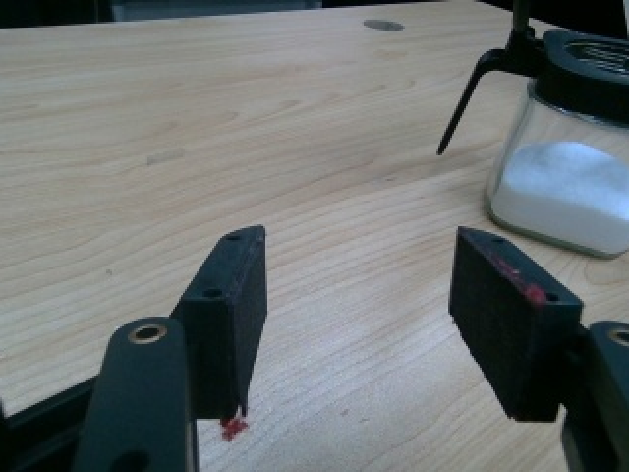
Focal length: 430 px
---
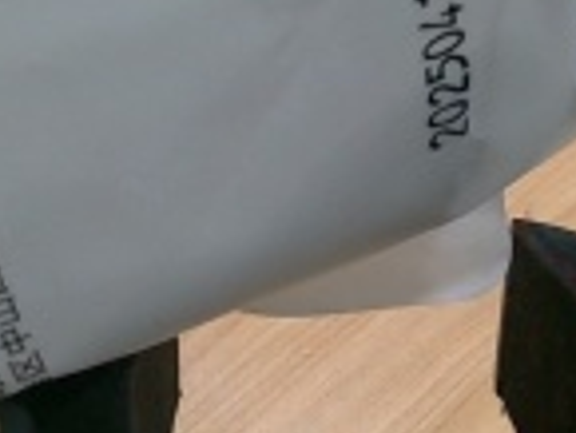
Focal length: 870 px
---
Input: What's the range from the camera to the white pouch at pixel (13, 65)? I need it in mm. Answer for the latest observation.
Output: 54
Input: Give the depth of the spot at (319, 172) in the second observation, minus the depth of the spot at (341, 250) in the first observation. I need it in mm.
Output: -137
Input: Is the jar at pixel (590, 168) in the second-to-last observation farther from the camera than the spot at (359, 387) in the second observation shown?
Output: No
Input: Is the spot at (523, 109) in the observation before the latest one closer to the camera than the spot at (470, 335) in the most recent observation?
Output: Yes
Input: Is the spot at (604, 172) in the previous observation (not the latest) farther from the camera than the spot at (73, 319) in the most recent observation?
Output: Yes
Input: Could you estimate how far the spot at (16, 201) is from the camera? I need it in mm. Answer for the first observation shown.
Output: 207
